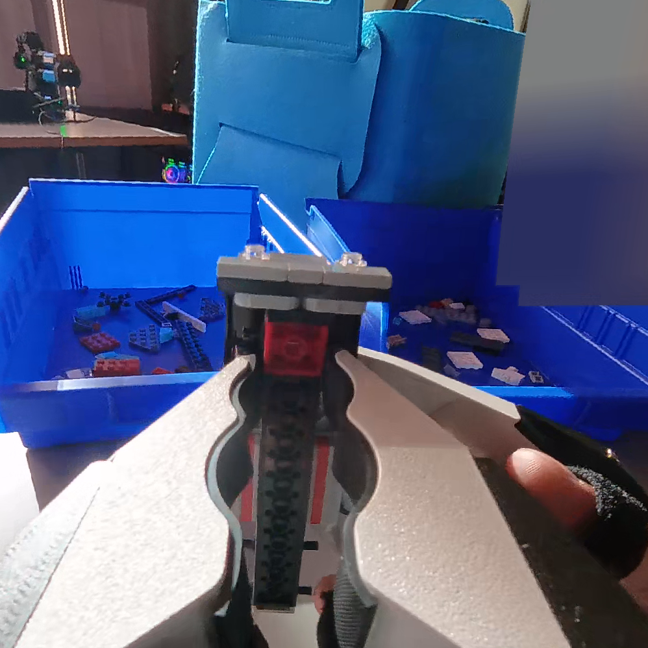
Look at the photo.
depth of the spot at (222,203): 21.4 inches
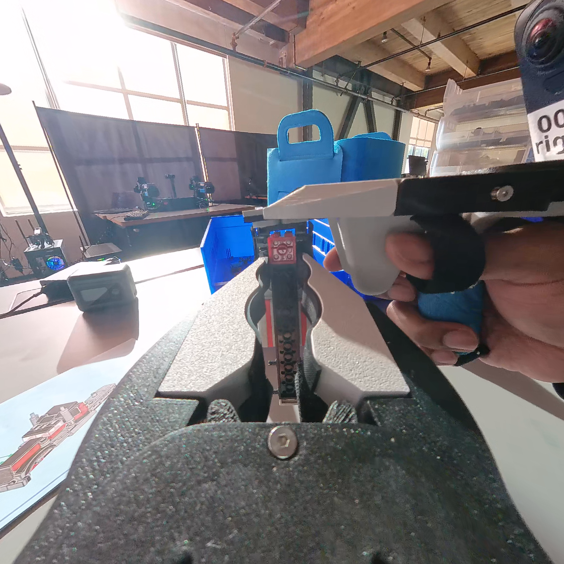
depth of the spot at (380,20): 119.1 inches
